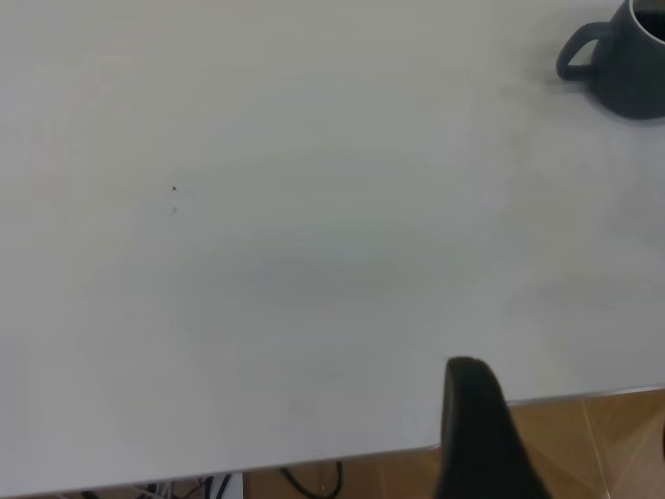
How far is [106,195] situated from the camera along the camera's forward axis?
55.8cm

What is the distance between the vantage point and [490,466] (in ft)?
0.286

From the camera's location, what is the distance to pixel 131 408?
482 millimetres

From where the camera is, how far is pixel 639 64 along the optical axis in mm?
510

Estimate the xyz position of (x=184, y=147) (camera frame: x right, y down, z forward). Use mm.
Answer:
(-140, -100, 577)

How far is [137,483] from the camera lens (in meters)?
0.463

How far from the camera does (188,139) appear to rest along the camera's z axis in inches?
22.86

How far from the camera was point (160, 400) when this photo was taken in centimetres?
48.4

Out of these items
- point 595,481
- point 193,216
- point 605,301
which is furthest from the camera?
point 595,481

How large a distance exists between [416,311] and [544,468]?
1.125 meters

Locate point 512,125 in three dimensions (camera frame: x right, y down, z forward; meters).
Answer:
(0.157, -0.120, 0.579)

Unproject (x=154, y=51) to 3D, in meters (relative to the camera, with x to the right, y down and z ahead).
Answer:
(-0.180, -0.200, 0.624)

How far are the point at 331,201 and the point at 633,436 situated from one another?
4.094 feet

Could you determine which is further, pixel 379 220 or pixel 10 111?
pixel 10 111

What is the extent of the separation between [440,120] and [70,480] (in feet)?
1.386

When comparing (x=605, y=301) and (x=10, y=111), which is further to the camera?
(x=10, y=111)

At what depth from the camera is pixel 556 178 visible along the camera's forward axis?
0.556 m

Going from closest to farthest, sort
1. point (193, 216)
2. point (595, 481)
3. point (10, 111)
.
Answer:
point (193, 216) < point (10, 111) < point (595, 481)

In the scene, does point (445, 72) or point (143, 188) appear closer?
point (143, 188)

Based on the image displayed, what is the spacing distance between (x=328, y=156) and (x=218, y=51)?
0.531ft

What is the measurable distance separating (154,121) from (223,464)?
0.315 metres

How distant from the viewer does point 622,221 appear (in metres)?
0.537

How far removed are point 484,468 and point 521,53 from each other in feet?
1.941
